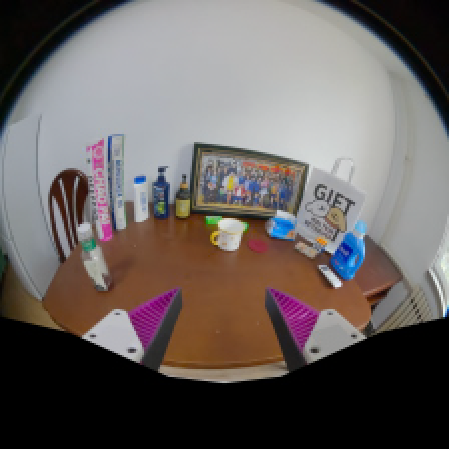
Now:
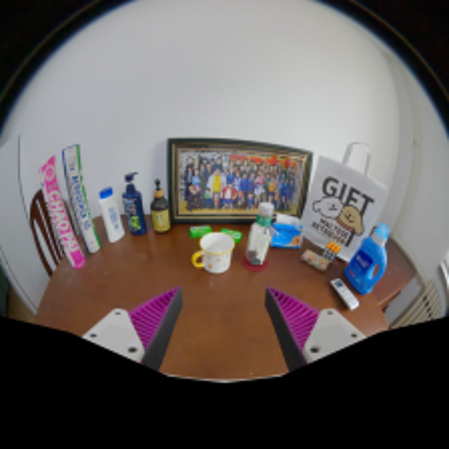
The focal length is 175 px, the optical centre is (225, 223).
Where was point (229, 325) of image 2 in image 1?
[238, 286]
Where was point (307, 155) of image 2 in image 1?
[304, 166]
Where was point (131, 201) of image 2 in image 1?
[161, 189]
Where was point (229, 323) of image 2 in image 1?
[238, 284]
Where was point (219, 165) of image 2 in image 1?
[233, 169]
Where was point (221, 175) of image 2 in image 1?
[234, 177]
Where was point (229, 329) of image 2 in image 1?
[238, 288]
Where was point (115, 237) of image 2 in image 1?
[141, 218]
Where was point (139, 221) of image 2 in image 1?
[164, 207]
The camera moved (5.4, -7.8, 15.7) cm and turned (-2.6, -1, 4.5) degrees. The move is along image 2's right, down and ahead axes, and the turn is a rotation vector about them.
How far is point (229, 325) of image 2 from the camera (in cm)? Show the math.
Same point in image 1: (238, 286)
Lens distortion: too large to triangulate
Depth by eye ≈ 36.7 cm
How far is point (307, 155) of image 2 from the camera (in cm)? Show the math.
Same point in image 1: (304, 166)
Lens distortion: too large to triangulate
Depth by eye ≈ 65.5 cm
